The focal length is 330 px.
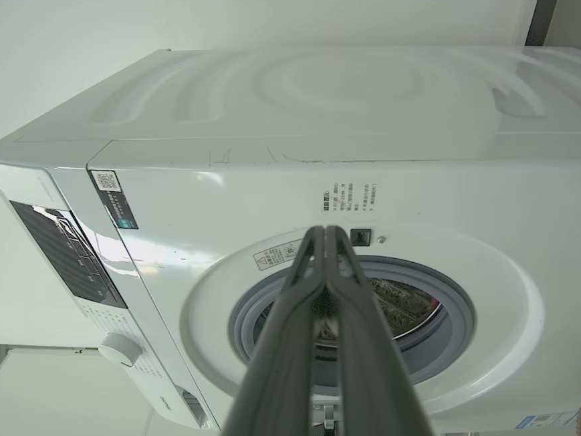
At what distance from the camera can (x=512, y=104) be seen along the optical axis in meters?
0.374

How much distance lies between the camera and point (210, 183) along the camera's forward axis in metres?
0.301

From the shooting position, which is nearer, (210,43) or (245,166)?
(245,166)

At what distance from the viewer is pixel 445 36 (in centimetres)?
77.0

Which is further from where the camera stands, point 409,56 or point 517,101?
point 409,56

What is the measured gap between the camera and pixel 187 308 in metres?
0.432

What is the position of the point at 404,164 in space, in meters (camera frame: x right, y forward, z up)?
(0.098, 0.276, 0.046)

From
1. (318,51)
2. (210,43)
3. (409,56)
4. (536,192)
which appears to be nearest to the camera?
(536,192)

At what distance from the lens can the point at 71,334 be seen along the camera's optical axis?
1.524 meters

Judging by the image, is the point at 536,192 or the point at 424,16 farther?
the point at 424,16

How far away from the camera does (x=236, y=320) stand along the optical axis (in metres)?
0.455

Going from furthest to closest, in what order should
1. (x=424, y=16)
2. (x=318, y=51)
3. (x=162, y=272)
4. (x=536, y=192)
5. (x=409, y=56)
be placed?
(x=424, y=16) > (x=318, y=51) > (x=409, y=56) > (x=162, y=272) > (x=536, y=192)

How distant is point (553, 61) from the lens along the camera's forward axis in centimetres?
55.7

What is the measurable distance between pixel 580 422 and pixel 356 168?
1.746 ft

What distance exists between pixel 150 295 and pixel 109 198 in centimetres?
14.1

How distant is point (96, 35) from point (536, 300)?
3.535ft

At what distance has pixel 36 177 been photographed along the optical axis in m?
0.320

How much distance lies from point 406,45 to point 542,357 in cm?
73.3

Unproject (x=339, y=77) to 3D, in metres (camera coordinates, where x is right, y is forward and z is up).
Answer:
(0.074, 0.495, 0.213)

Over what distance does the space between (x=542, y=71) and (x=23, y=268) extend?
5.708ft

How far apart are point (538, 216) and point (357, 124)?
0.202m

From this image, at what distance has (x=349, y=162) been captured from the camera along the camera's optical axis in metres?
0.281

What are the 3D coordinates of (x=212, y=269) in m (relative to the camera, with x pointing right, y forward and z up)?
(-0.087, 0.379, -0.058)
